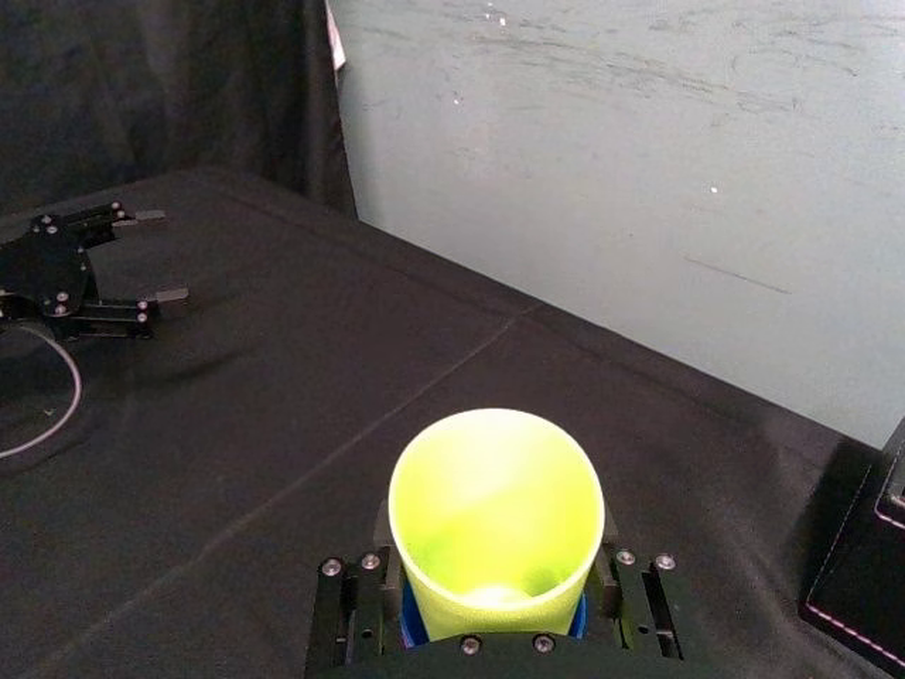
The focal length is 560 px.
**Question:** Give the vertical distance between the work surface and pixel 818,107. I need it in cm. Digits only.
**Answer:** 13.9

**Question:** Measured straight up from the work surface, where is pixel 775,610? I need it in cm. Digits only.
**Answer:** 0.0

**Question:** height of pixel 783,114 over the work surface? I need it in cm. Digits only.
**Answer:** 12.8

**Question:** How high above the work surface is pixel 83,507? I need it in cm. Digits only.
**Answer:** 0.0

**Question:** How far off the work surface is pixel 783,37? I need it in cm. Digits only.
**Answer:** 19.1

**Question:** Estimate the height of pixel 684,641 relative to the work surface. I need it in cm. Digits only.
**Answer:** 15.3

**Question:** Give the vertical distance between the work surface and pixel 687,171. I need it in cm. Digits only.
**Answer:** 5.3

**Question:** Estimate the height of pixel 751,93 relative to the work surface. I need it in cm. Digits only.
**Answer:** 14.1

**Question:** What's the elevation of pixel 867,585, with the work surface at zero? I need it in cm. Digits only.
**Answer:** 4.5

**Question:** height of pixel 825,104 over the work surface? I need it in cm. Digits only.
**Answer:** 14.3

